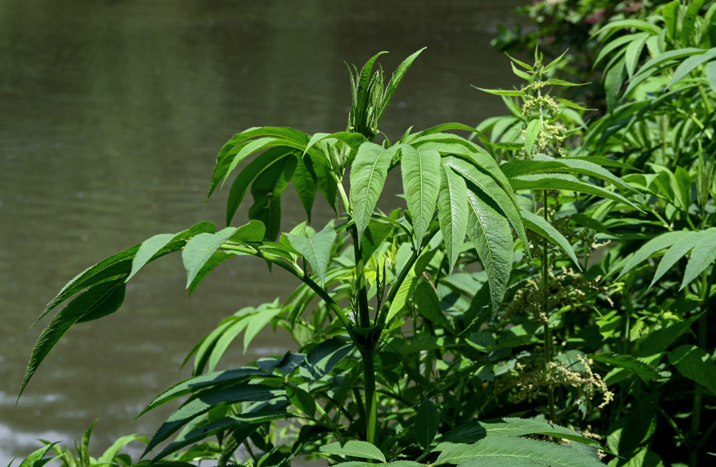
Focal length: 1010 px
Depth to the green leaflet near (513, 429), please. Use centimetres.
It's roughly 79.8 centimetres from the lens.
What's the as-the-crow-flies distance from the tall stem near (546, 311) to the green leaflet near (513, 429)? Use centimetres.
That's roughly 15.7 centimetres.
depth from camera for the tall stem near (546, 311)
Use centimetres.
Close to 92.1 centimetres.
